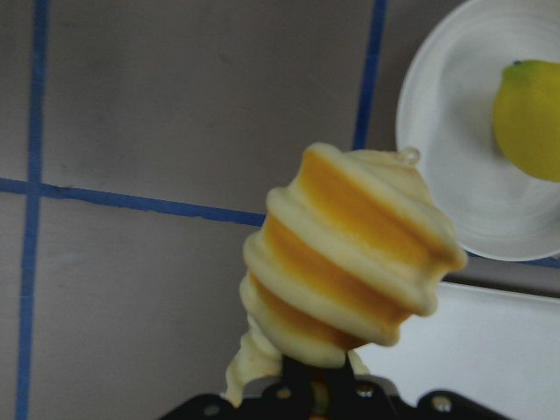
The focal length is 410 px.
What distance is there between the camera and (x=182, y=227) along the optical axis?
319 millimetres

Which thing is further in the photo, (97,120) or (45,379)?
(45,379)

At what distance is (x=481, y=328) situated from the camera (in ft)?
1.146

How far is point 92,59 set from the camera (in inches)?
11.60

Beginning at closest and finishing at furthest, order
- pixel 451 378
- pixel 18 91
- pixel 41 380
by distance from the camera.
pixel 18 91 < pixel 41 380 < pixel 451 378

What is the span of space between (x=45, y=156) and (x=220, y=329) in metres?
0.188

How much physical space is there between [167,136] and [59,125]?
77 millimetres

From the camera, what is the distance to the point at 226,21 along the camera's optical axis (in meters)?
0.297

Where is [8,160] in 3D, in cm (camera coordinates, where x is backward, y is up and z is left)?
(-30.1, 3.7, 20.0)

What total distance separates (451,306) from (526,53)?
0.209 meters

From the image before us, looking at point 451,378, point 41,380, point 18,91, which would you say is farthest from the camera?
point 451,378

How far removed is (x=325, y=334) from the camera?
131 millimetres

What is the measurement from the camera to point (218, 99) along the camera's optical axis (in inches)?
12.04

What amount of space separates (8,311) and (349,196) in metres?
0.314

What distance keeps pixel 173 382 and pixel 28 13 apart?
0.979ft

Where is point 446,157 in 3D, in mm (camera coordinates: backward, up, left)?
(-321, 41, -130)

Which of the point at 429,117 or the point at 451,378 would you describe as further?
the point at 451,378

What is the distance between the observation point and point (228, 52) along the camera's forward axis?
0.301m

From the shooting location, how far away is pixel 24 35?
28.9cm

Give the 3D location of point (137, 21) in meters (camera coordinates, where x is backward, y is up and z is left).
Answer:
(-0.293, 0.134, 0.102)

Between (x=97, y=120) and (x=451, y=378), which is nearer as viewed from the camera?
(x=97, y=120)

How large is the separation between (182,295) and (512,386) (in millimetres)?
299

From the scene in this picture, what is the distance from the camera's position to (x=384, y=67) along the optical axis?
12.26 inches
